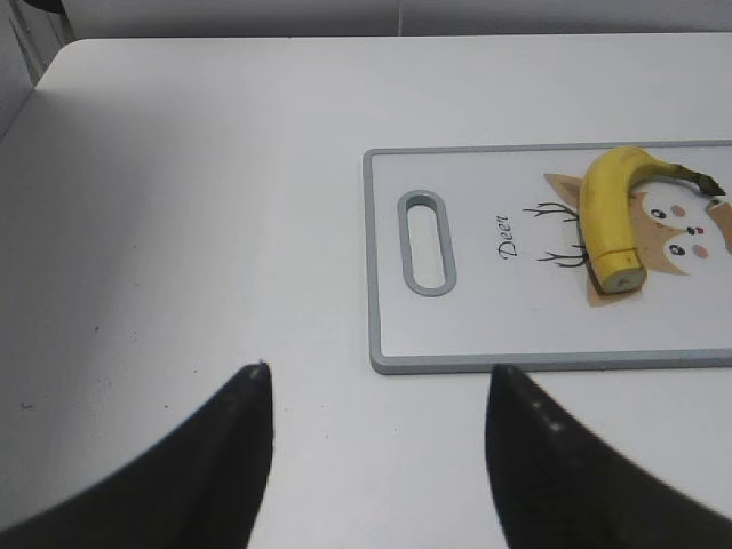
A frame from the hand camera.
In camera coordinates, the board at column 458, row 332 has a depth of 40.0 centimetres.
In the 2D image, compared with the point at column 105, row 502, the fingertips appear higher.
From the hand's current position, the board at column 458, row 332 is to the right.
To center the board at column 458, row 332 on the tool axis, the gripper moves 5.9 centimetres to the right and 11.8 centimetres down.
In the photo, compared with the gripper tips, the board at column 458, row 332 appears higher.
